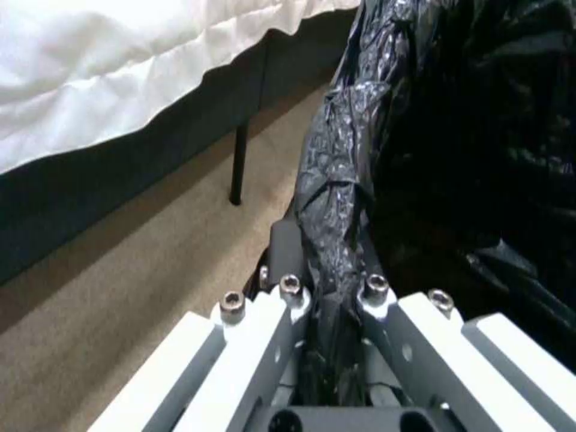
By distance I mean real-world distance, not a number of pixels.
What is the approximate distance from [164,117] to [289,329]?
13.25 inches

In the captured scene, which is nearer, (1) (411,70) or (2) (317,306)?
(2) (317,306)

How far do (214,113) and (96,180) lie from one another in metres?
0.19

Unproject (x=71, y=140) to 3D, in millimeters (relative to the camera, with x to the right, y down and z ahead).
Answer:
(-161, -41, 217)

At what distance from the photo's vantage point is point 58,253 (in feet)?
1.73

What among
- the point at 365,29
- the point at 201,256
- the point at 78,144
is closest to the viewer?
the point at 365,29

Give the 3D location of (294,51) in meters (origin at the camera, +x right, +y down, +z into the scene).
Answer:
(0.016, -0.255, 0.610)

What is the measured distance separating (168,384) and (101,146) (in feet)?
1.00

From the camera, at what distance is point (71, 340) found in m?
0.45

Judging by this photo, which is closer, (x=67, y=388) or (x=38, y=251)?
(x=38, y=251)

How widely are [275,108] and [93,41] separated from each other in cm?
86.0

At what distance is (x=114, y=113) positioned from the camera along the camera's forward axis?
0.23 m

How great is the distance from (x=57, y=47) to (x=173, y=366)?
7.46 inches

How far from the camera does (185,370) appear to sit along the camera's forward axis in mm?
69

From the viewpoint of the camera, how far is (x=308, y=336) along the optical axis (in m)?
0.10

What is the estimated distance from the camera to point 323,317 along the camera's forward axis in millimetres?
94

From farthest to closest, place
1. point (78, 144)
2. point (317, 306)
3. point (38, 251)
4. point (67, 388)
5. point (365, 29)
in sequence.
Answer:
1. point (67, 388)
2. point (38, 251)
3. point (78, 144)
4. point (365, 29)
5. point (317, 306)

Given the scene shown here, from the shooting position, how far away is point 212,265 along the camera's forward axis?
0.59 metres

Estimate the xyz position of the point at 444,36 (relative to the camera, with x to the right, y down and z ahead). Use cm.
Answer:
(8.7, -7.4, 16.2)

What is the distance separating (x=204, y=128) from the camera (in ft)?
1.48

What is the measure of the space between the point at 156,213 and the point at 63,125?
450 millimetres

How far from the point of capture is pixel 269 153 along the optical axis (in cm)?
86.7

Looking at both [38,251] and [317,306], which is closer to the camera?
[317,306]
